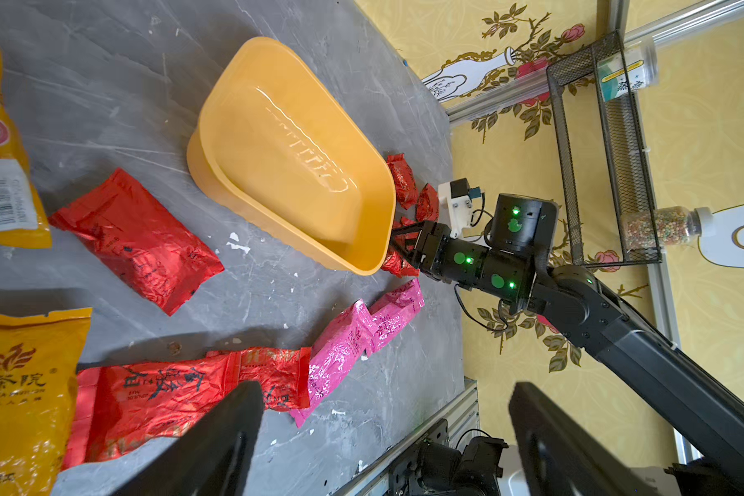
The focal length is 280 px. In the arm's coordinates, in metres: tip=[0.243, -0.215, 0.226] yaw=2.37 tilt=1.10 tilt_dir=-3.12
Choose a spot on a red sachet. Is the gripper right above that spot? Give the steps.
Red sachet: pixel (119, 221)
Going straight down, the gripper lands at: (158, 345)
Error right in the image: about -0.041 m
Error up in the image: about 0.083 m
Image right, in the arm's axes = (cos(yaw), sin(yaw)) = (cos(2.37), sin(2.37)) = (-0.717, 0.697)
Image up, in the arm's axes = (-sin(yaw), cos(yaw)) = (-0.697, -0.717)
Move = error right * image right + error up * image up = -0.041 * (-0.717, 0.697) + 0.083 * (-0.697, -0.717) = (-0.028, -0.088) m
New position = tip + move = (0.243, -0.215) + (-0.028, -0.088) = (0.215, -0.303) m
Distance to move = sqrt((-0.028)^2 + (-0.088)^2) = 0.092 m
Lined up (within 0.02 m)? 0.092 >= 0.02, so no
